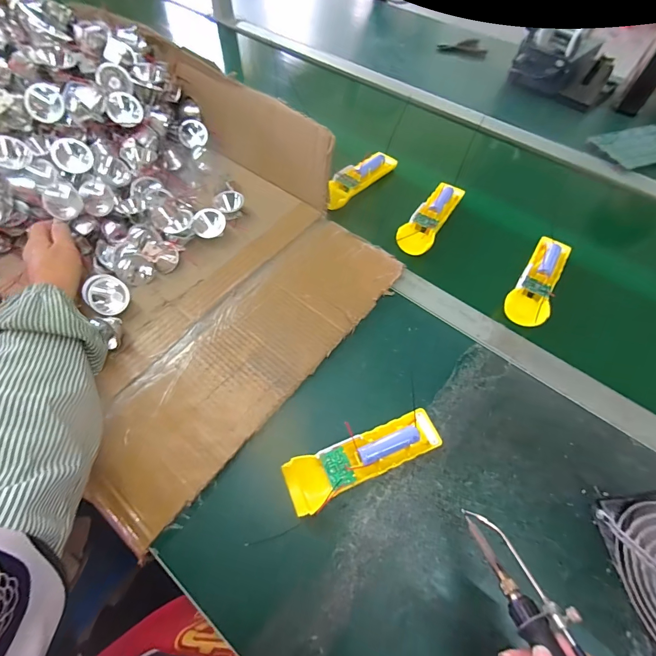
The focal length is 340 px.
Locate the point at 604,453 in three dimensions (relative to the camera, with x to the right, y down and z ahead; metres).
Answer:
(0.295, 0.134, 0.368)

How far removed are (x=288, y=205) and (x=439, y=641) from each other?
1.774 ft

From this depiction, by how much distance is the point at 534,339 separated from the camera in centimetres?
135.6

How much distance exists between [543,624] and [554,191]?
1.41 metres

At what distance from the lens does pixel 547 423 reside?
0.38 metres

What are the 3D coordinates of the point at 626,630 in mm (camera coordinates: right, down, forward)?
(258, 261, 298)

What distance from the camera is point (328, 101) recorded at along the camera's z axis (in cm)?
99.0

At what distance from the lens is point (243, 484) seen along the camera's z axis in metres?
0.35

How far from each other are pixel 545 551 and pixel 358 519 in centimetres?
17.6

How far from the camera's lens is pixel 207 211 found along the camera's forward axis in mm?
474

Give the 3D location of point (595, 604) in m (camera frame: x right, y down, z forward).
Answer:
(0.238, 0.246, 0.306)

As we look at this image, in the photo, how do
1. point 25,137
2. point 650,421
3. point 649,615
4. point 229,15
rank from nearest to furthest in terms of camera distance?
point 649,615, point 650,421, point 25,137, point 229,15

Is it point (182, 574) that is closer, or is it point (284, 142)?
point (182, 574)

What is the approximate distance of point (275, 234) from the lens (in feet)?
1.67

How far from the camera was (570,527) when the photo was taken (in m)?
0.33

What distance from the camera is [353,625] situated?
0.30m

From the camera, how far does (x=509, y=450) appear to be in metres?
0.37

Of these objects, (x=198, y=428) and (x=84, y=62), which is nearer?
(x=198, y=428)

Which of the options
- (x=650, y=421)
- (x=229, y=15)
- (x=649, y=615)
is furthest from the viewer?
(x=229, y=15)

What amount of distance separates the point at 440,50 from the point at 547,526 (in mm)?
1035

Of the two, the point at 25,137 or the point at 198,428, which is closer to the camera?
the point at 198,428

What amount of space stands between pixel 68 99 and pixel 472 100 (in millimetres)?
803

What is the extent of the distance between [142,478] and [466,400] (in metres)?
0.36
